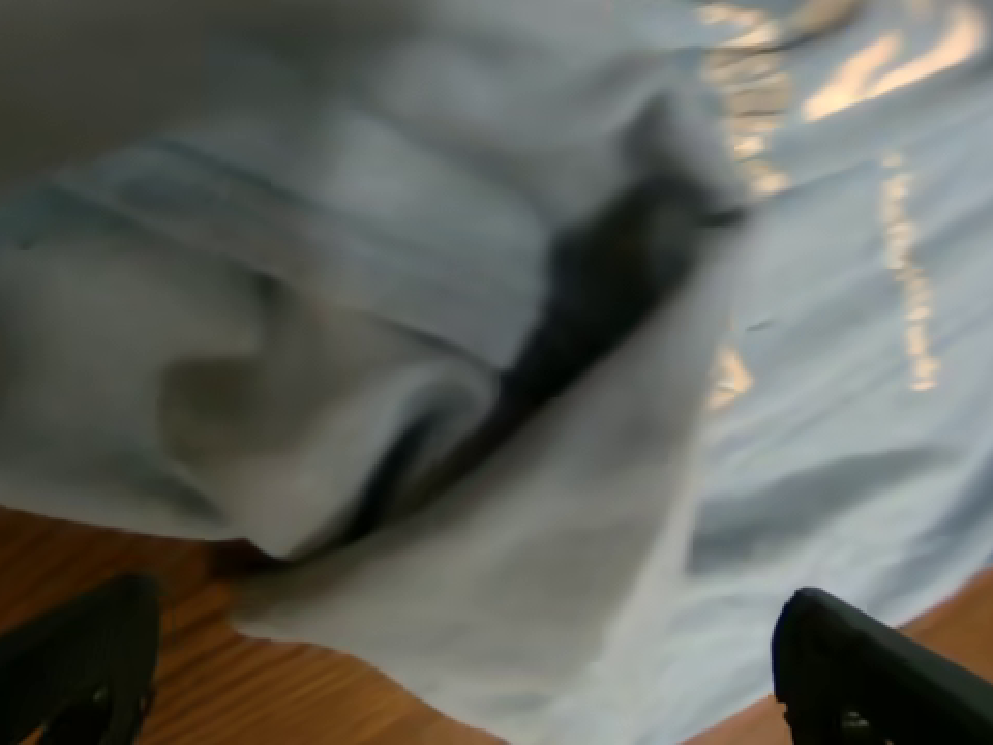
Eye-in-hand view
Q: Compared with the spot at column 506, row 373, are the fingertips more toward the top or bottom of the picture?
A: Bottom.
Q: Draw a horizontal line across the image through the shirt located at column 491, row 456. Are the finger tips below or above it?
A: Below.
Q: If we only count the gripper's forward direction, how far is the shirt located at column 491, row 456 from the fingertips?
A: 67 millimeters forward.
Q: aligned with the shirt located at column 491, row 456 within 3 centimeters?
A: Yep
